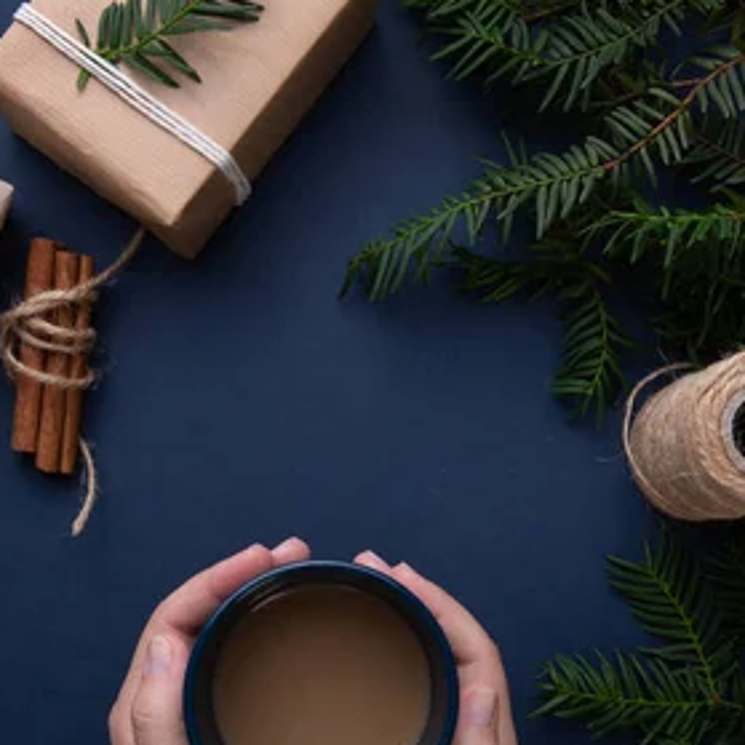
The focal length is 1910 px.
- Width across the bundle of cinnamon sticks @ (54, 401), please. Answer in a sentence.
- I'd say 1.0 inches.
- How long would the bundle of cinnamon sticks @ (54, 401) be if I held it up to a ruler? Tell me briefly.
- Roughly 3.4 inches at its longest.
